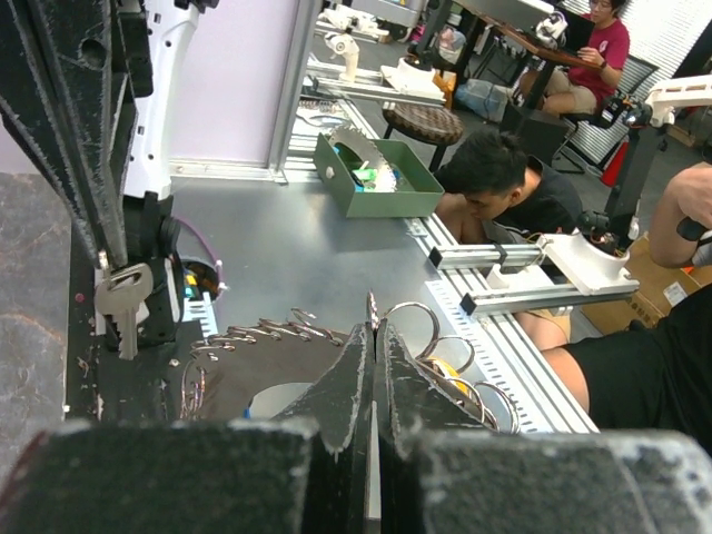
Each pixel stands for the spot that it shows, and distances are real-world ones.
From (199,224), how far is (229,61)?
0.852 feet

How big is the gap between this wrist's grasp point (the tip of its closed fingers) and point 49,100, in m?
0.131

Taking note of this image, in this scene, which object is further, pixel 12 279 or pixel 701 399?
pixel 701 399

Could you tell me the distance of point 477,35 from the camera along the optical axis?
12.713ft

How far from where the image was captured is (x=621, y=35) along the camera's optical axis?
2.908 m

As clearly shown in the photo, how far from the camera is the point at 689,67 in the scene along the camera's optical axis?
11.055 ft

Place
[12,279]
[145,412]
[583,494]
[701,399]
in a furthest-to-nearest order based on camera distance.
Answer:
[701,399] > [12,279] > [145,412] > [583,494]

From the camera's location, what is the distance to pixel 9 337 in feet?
1.690

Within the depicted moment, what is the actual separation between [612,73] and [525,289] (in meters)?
2.841

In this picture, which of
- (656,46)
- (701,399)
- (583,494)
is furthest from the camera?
(656,46)

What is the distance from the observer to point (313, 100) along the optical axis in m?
1.195

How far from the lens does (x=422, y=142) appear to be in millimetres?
1823

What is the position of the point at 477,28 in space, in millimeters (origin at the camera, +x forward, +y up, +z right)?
(3850, 1946, 994)

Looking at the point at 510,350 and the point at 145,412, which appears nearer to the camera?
the point at 145,412

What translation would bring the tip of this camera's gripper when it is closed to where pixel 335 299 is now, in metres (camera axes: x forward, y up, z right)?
(0.545, -0.028, -0.035)

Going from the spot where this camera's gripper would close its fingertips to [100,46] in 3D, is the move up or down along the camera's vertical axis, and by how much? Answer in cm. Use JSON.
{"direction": "up", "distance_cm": 9.2}

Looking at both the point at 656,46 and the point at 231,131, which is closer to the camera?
the point at 231,131

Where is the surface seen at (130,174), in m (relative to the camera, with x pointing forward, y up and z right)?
(0.486, 0.092, -0.222)

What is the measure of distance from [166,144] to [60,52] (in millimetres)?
362

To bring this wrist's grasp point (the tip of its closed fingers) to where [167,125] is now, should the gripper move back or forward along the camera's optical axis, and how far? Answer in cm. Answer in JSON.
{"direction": "forward", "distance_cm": 34.5}

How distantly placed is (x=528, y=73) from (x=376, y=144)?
294.8 cm

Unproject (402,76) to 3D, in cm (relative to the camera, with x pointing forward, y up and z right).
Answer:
(140.8, 56.2, 13.7)

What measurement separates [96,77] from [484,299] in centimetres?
66.8

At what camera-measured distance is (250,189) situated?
0.846 metres

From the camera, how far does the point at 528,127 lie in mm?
3076

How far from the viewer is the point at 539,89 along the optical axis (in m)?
3.172

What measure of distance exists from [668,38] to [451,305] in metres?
3.872
